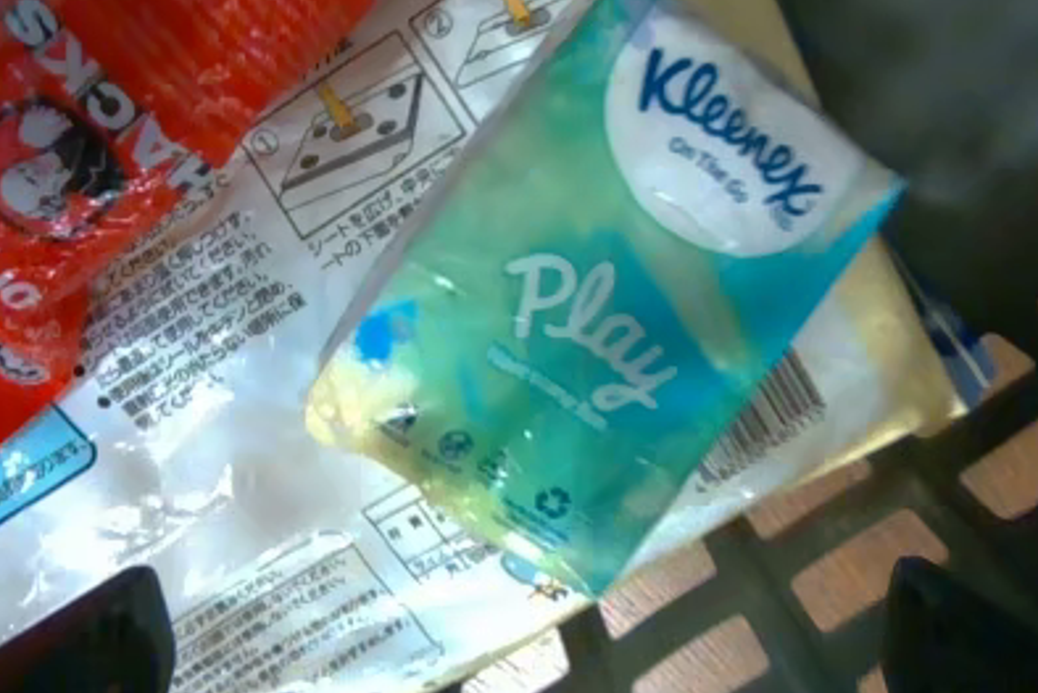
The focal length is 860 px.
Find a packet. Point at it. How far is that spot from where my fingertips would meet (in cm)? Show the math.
Where the fingertips would meet: pixel (524, 610), depth: about 9.5 cm
Packet: pixel (654, 214), depth: about 11.2 cm
Forward = object depth - fingertip depth = 11.2 - 9.5 = 1.7 cm
Right of the fingertips: about 1.7 cm
Down from the fingertips: about -4.6 cm
Straight-line distance = sqrt(forward^2 + right^2 + down^2) = sqrt(1.7^2 + 1.7^2 + (-4.6)^2) = 5.2 cm
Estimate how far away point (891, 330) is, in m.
0.148
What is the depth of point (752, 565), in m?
0.162
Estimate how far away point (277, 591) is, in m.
0.147
